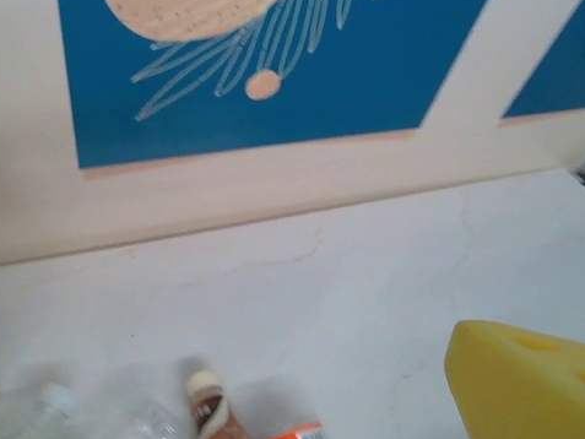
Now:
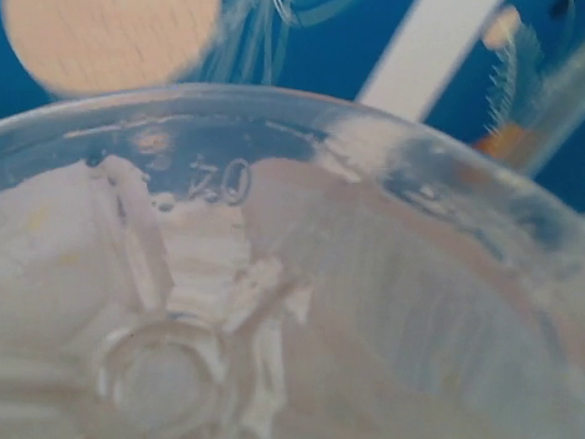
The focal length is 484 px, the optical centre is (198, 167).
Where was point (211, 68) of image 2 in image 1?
out of view
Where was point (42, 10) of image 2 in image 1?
out of view
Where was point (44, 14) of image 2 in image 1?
out of view
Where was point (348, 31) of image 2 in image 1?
out of view
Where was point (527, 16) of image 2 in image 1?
out of view
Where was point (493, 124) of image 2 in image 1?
out of view
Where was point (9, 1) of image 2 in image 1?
out of view
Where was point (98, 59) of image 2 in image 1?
out of view
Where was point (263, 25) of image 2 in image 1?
out of view
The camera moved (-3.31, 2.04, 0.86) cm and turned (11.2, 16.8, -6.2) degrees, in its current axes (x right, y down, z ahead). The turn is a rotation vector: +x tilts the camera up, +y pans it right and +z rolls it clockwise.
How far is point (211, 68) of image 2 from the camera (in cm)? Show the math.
Match in image 1: out of view, so can't triangulate
Depth by eye ≈ 44.4 cm
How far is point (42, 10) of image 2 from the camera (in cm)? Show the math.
Match in image 1: out of view, so can't triangulate
Depth by eye ≈ 35.3 cm
